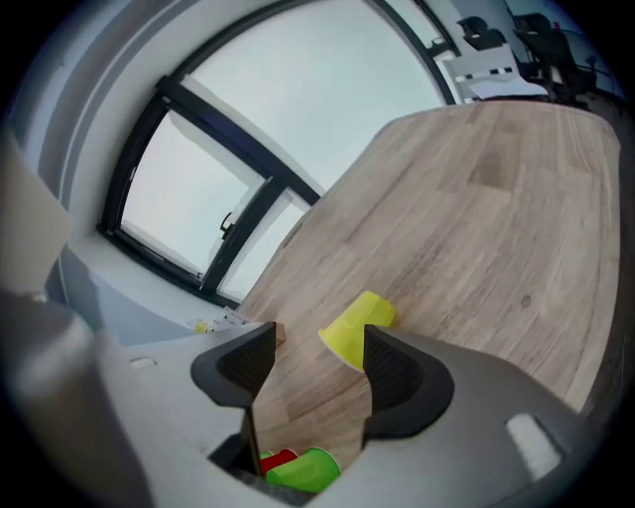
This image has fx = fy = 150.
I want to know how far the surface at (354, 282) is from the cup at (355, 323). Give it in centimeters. 10.7 cm
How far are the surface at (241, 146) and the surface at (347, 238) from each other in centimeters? 67.2 cm
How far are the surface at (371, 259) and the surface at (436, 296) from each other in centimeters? 11.9 cm
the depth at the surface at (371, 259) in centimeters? 24.9 cm
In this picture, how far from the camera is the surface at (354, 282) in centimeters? 25.0 cm
